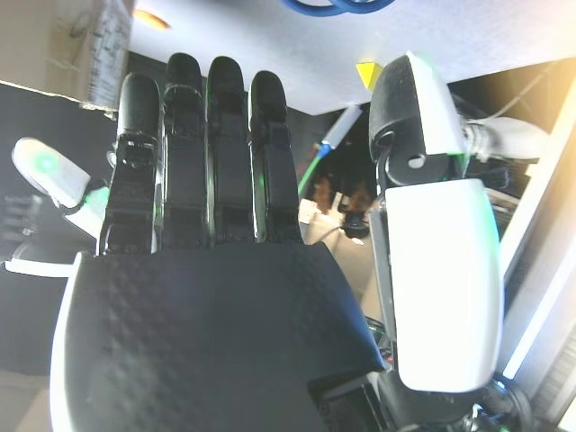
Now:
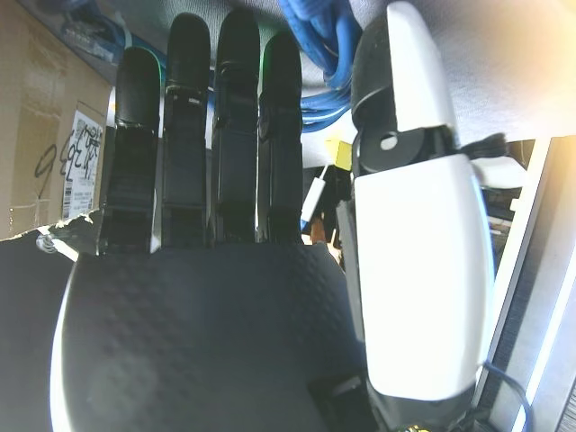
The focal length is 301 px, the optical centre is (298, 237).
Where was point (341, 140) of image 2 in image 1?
[376, 63]
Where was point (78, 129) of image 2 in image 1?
[111, 6]
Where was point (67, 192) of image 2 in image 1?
[94, 73]
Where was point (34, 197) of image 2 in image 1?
[68, 59]
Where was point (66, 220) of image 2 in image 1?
[92, 105]
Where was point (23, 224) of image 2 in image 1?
[56, 84]
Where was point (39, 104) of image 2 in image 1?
out of view
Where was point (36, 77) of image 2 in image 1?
out of view
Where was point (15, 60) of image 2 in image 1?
out of view
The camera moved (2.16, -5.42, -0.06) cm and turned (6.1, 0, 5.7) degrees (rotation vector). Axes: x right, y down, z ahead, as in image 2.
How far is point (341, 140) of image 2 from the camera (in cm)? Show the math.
In image 1: (376, 63)
Lens distortion: small
Corrected for the turn = (376, 63) rotated by (-6.1, 0, -5.7) degrees = (357, 97)
Parallax in y = 97 - 140 = -43 px
Pixels from centre = 97 - 237 = -140 px
Depth = (focal length × move down - pixels from centre × move ahead) / parallax = (301 × (-5.42) - (-140) × (-0.06)) / (-43) = (-1631.42 - 8.4) / (-43) = -1639.82 / (-43) = 38.1 cm
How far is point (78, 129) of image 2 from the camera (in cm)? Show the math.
In image 1: (111, 6)
Lens distortion: too large to triangulate
Estimated depth ≈ 26.2 cm
